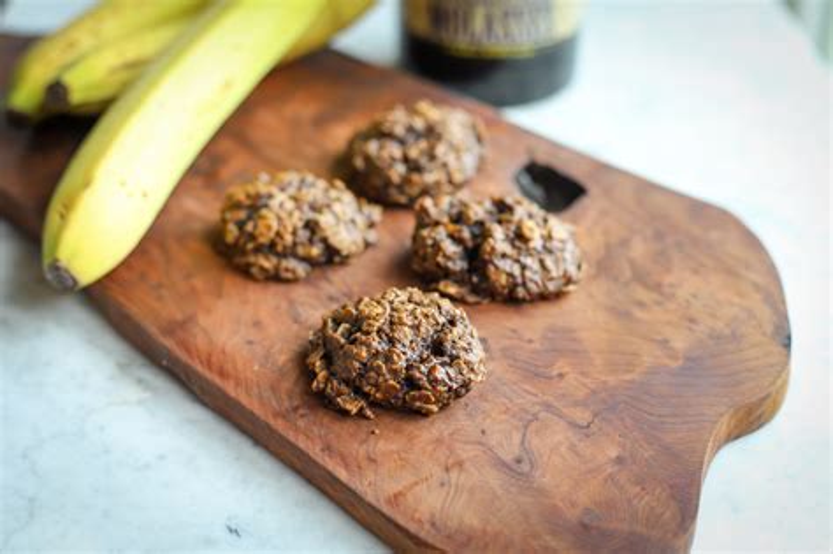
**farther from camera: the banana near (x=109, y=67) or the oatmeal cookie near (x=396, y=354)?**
the banana

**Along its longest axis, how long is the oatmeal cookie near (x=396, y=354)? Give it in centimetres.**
roughly 6.7 cm

